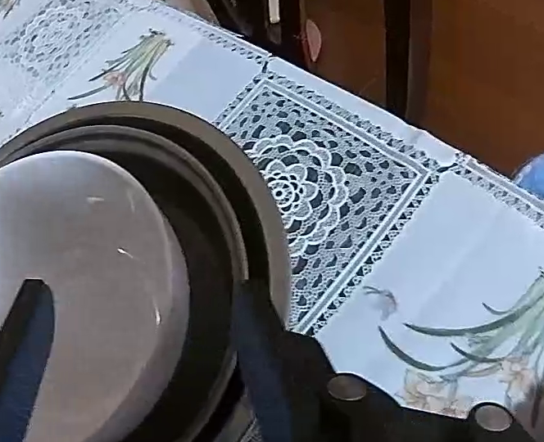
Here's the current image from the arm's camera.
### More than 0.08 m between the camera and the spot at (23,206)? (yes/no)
yes

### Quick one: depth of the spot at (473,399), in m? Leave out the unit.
0.16

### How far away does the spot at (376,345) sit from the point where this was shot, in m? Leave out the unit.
0.18

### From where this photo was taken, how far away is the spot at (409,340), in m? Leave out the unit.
0.18

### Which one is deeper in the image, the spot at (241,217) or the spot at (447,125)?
spot at (447,125)

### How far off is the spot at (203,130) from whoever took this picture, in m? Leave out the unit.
0.17

